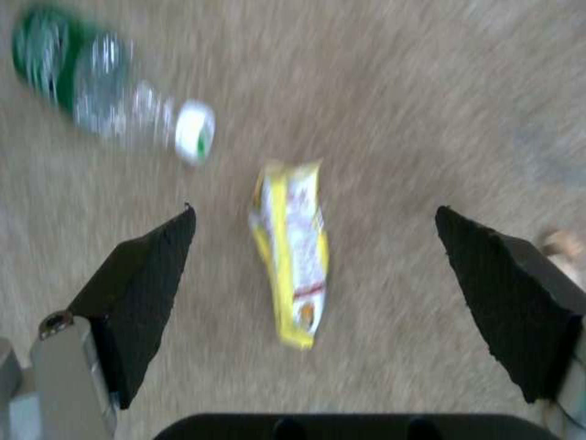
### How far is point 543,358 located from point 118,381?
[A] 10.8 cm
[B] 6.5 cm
A

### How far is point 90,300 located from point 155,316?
2.0 cm

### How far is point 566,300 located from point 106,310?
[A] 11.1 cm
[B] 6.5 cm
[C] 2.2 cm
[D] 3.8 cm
A

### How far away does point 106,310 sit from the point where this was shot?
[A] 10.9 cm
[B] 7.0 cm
B

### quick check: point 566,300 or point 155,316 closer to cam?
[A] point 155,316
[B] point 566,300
B

